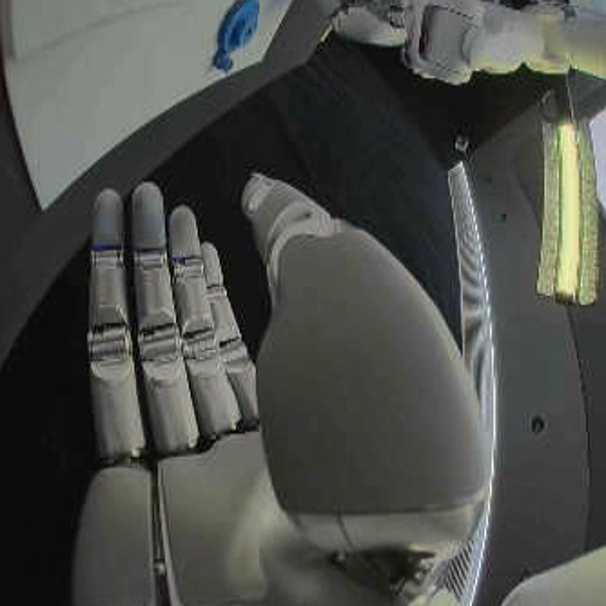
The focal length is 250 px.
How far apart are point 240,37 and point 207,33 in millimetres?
45

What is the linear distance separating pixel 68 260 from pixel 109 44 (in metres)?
0.202

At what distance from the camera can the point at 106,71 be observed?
10.5 cm

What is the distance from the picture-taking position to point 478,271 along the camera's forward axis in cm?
190.5

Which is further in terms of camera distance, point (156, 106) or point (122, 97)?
point (156, 106)

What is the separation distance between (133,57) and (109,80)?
0.024m

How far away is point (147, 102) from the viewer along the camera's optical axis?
0.171m

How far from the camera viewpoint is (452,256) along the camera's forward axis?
1.974 metres

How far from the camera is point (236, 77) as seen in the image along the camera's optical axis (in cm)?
32.8

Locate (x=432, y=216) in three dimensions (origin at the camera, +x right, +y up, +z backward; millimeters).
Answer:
(1094, 560, -1840)

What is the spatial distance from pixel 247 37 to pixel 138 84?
14.6cm

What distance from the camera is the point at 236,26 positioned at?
0.627ft

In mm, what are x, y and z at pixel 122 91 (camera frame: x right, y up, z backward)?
(-144, 136, -133)

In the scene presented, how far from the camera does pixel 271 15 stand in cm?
25.4

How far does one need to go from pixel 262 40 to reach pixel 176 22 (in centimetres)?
22.4

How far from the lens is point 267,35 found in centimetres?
29.5

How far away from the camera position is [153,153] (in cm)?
25.9

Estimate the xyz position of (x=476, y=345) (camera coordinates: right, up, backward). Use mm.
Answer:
(1349, -279, -1636)
